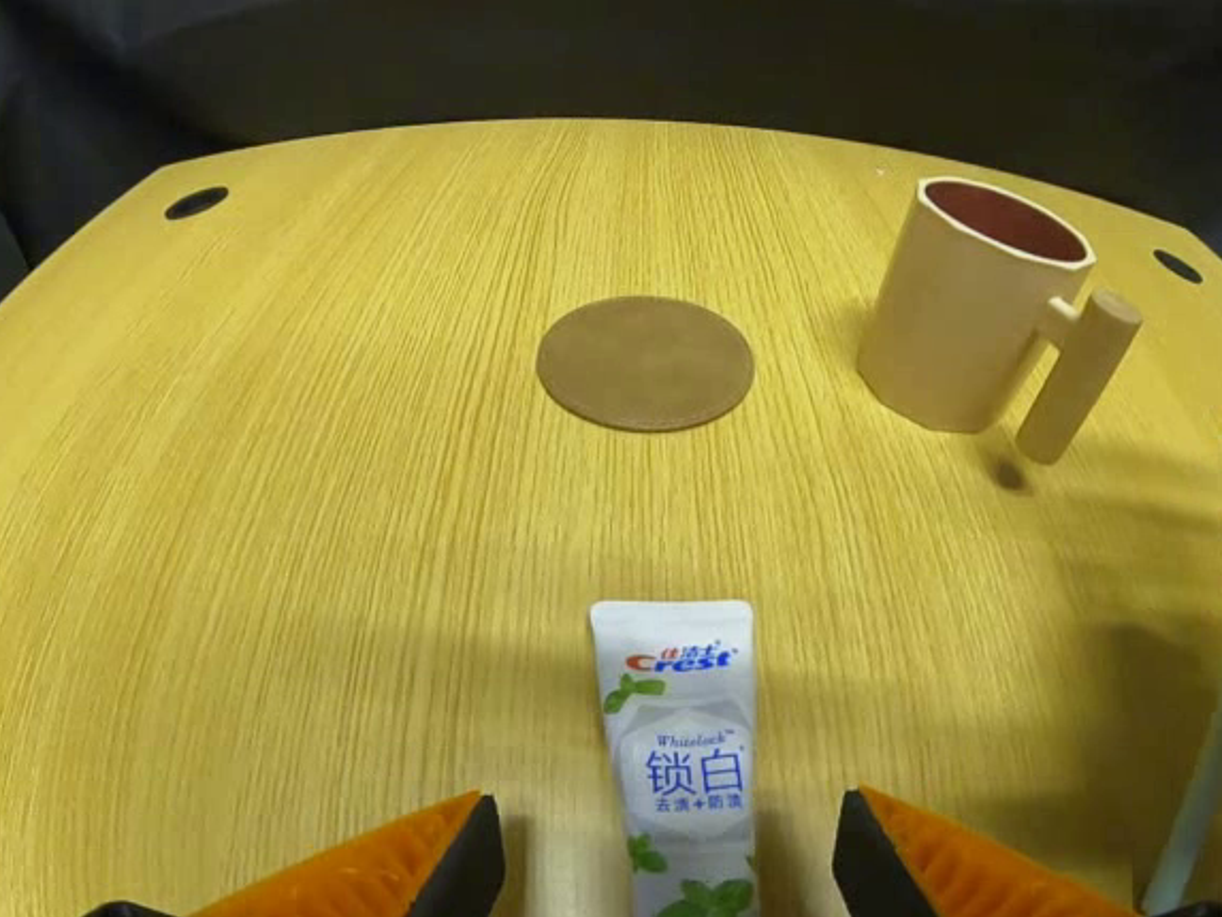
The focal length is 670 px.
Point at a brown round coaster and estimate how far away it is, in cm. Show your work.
Pixel: (645, 363)
Edges: (536, 363), (756, 363)
Apparent size = 756 - 536 = 220 px
Physical size ≈ 8.4 cm
Depth = focal length · physical size / apparent size = 670 · 8.4 / 220 = 25.6 cm
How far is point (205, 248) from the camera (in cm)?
28.2
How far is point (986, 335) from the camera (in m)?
0.207
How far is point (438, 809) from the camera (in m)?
0.127
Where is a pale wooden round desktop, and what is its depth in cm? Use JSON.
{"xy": [220, 566], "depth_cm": 17.6}
